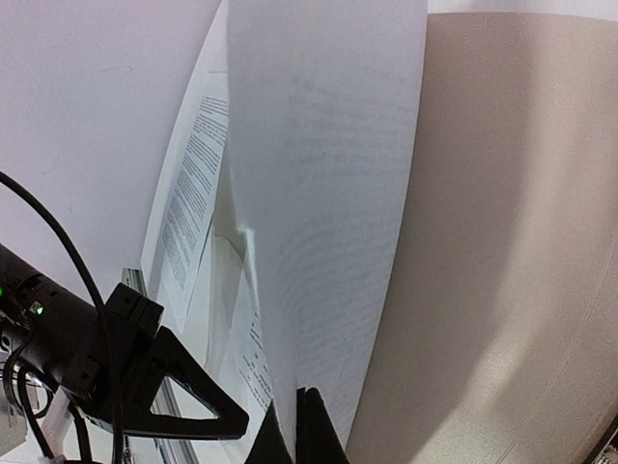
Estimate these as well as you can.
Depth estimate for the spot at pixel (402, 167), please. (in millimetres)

around 123 millimetres

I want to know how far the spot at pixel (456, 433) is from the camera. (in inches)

around 4.0 inches

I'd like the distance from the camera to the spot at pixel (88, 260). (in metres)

around 0.591 metres

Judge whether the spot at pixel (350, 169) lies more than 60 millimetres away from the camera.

yes

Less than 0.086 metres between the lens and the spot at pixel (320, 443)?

yes

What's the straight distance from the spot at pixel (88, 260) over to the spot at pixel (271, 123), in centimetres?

around 64.2 centimetres

